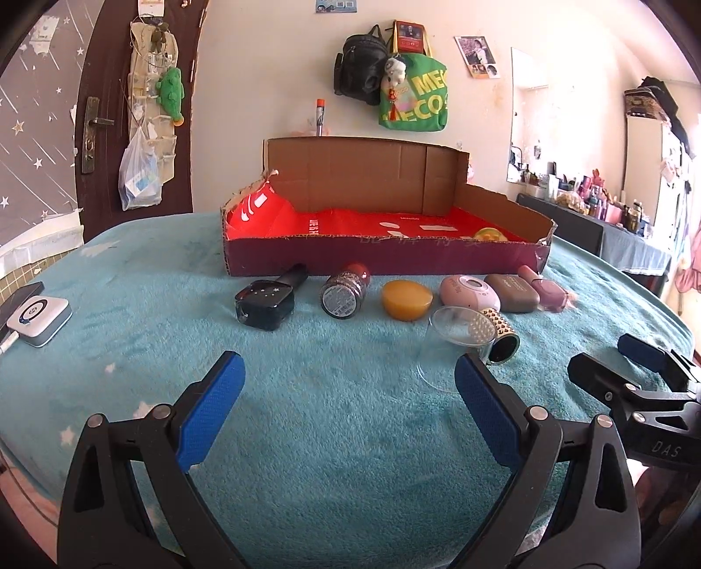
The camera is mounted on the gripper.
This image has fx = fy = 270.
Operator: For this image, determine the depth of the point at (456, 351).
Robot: It's roughly 12 cm from the lens.
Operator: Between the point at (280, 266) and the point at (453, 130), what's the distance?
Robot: Approximately 134 cm.
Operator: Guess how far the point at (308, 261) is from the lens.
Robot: I'd estimate 23 cm.
